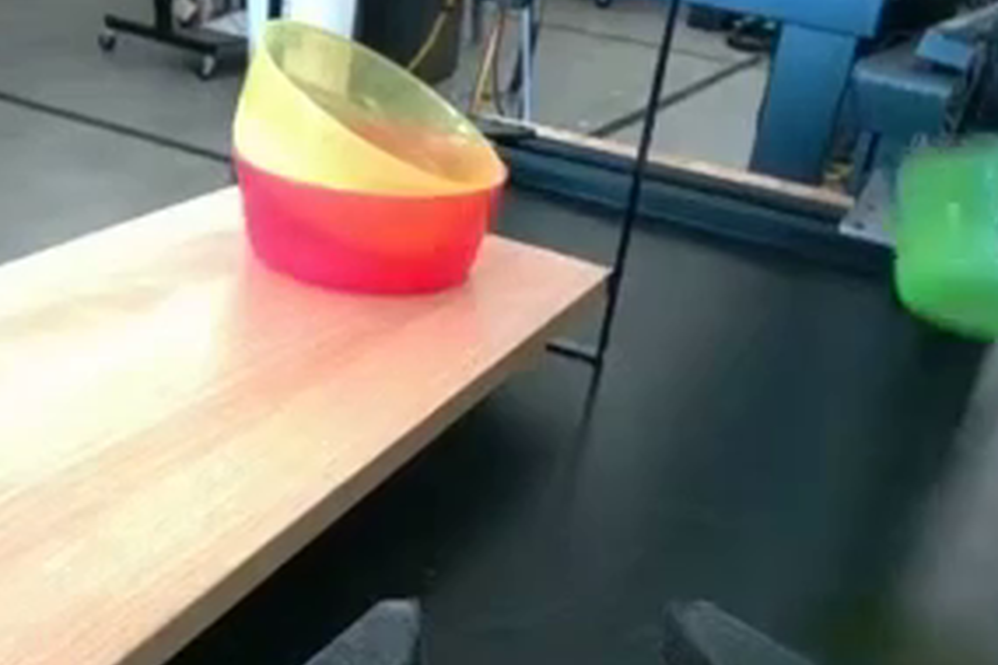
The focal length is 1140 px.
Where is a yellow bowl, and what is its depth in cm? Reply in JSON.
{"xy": [358, 110], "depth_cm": 47.5}
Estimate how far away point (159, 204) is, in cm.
295.2
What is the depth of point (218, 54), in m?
4.191
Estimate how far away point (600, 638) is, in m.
0.368
